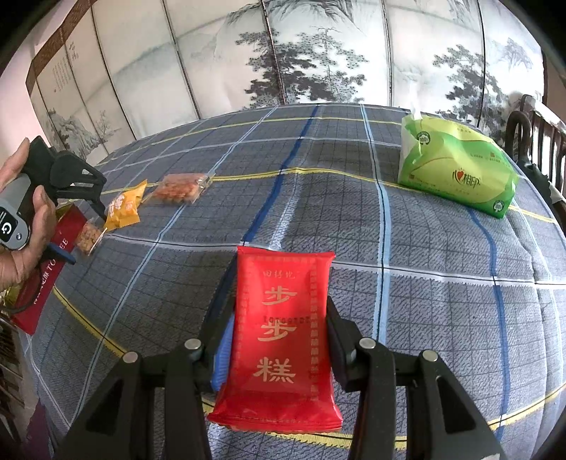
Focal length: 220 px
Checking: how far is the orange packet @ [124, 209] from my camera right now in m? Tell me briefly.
I'd estimate 0.224 meters.
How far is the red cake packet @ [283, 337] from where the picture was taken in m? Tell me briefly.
That's 0.096 meters.
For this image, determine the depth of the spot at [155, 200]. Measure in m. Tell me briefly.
Maybe 0.254 meters.
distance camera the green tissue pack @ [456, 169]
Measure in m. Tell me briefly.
Somewhere near 0.137 meters.
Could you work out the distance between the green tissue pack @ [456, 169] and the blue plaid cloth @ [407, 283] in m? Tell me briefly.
0.121 meters or so.
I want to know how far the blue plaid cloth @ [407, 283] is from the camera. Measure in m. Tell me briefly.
0.123 meters from the camera.
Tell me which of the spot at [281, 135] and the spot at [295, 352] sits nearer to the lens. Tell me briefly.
Looks like the spot at [295, 352].
